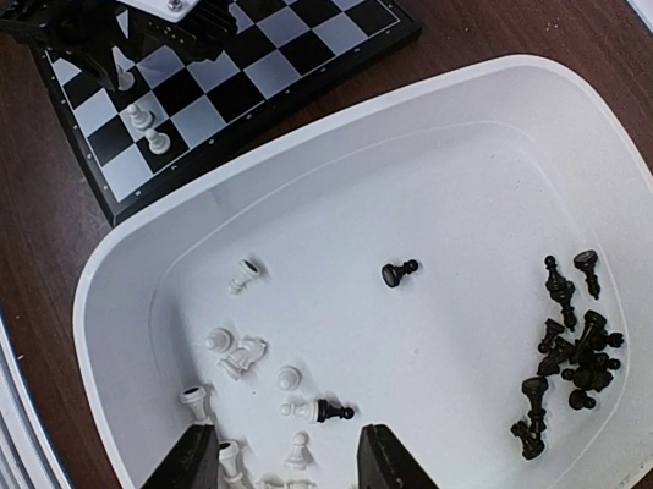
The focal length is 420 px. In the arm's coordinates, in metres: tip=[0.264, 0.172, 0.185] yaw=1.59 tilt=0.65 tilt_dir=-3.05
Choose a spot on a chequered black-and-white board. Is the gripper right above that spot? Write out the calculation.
Chequered black-and-white board: at (339, 23)
Spot straight below the gripper: (303, 370)
Offset right in the picture ~ 0.037 m
Offset up in the picture ~ 0.250 m
Picture right, in the arm's axes = (cos(yaw), sin(yaw)) = (cos(1.59), sin(1.59)) = (-0.019, 1.000)
Picture up, in the arm's axes = (-sin(yaw), cos(yaw)) = (-1.000, -0.019)
Move = offset right * picture right + offset up * picture up = 0.037 * (-0.019, 1.000) + 0.250 * (-1.000, -0.019) = (-0.251, 0.032) m
Goal = tip + move = (0.264, 0.172) + (-0.251, 0.032) = (0.013, 0.204) m
Distance to move = sqrt((-0.251)**2 + 0.032**2) = 0.253 m
Lined up (within 0.02 m)? 0.253 >= 0.02, so no
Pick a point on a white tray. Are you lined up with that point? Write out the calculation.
White tray: at (479, 170)
Spot straight below the gripper: (303, 370)
Offset right in the picture ~ 0.133 m
Offset up in the picture ~ 0.130 m
Picture right, in the arm's axes = (cos(yaw), sin(yaw)) = (cos(1.59), sin(1.59)) = (-0.019, 1.000)
Picture up, in the arm's axes = (-sin(yaw), cos(yaw)) = (-1.000, -0.019)
Move = offset right * picture right + offset up * picture up = 0.133 * (-0.019, 1.000) + 0.130 * (-1.000, -0.019) = (-0.133, 0.131) m
Goal = tip + move = (0.264, 0.172) + (-0.133, 0.131) = (0.131, 0.303) m
Distance to move = sqrt((-0.133)**2 + 0.131**2) = 0.187 m
Lined up (within 0.02 m)? 0.187 >= 0.02, so no
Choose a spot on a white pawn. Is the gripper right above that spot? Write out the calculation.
White pawn: at (232, 470)
Spot straight below the gripper: (303, 370)
Offset right in the picture ~ -0.047 m
Offset up in the picture ~ -0.068 m
Picture right, in the arm's axes = (cos(yaw), sin(yaw)) = (cos(1.59), sin(1.59)) = (-0.019, 1.000)
Picture up, in the arm's axes = (-sin(yaw), cos(yaw)) = (-1.000, -0.019)
Move = offset right * picture right + offset up * picture up = -0.047 * (-0.019, 1.000) + (-0.068) * (-1.000, -0.019) = (0.069, -0.046) m
Goal = tip + move = (0.264, 0.172) + (0.069, -0.046) = (0.333, 0.126) m
Distance to move = sqrt(0.069**2 + (-0.046)**2) = 0.083 m
Lined up (within 0.02 m)? 0.083 >= 0.02, so no
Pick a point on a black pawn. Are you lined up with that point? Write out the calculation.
Black pawn: at (393, 274)
Spot straight below the gripper: (303, 370)
Offset right in the picture ~ 0.059 m
Offset up in the picture ~ 0.059 m
Picture right, in the arm's axes = (cos(yaw), sin(yaw)) = (cos(1.59), sin(1.59)) = (-0.019, 1.000)
Picture up, in the arm's axes = (-sin(yaw), cos(yaw)) = (-1.000, -0.019)
Move = offset right * picture right + offset up * picture up = 0.059 * (-0.019, 1.000) + 0.059 * (-1.000, -0.019) = (-0.060, 0.058) m
Goal = tip + move = (0.264, 0.172) + (-0.060, 0.058) = (0.204, 0.230) m
Distance to move = sqrt((-0.060)**2 + 0.058**2) = 0.083 m
Lined up (within 0.02 m)? 0.083 >= 0.02, so no
